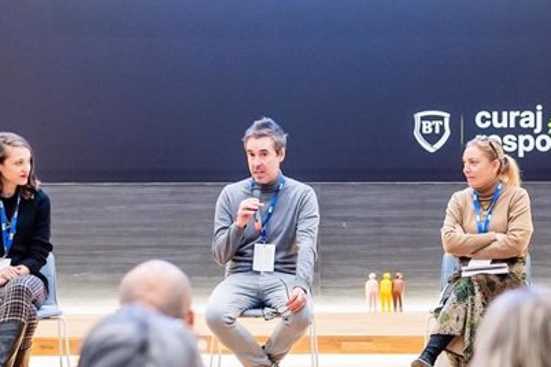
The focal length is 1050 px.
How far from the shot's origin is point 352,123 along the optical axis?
716cm

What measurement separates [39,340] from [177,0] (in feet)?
8.38

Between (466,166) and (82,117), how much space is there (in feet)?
10.3

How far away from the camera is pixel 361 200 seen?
709 centimetres

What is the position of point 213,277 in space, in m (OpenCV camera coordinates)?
(-0.42, 0.63, 7.09)

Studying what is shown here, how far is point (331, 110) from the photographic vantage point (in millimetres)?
7173

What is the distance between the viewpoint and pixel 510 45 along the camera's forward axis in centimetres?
711

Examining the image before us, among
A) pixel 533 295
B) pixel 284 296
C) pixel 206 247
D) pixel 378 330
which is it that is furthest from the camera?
pixel 206 247

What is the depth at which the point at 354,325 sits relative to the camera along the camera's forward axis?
618cm

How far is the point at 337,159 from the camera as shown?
7.16 meters

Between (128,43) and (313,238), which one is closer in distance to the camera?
(313,238)

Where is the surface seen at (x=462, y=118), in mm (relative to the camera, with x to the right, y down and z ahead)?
(1280, -445, 7126)

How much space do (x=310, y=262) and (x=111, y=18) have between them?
2.90m

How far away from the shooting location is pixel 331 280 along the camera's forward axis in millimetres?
7100

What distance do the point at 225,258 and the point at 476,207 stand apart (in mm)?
1229

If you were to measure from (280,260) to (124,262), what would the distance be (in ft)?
7.14

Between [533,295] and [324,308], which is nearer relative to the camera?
[533,295]

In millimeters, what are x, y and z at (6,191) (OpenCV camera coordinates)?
(-1289, 37, 5078)

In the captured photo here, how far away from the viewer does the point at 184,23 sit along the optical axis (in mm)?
7163

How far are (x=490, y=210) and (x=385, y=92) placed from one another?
235cm

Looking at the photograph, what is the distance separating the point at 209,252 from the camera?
23.3 ft

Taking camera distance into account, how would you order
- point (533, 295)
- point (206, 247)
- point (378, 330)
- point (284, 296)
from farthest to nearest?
point (206, 247) > point (378, 330) > point (284, 296) > point (533, 295)

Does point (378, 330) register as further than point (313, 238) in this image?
Yes
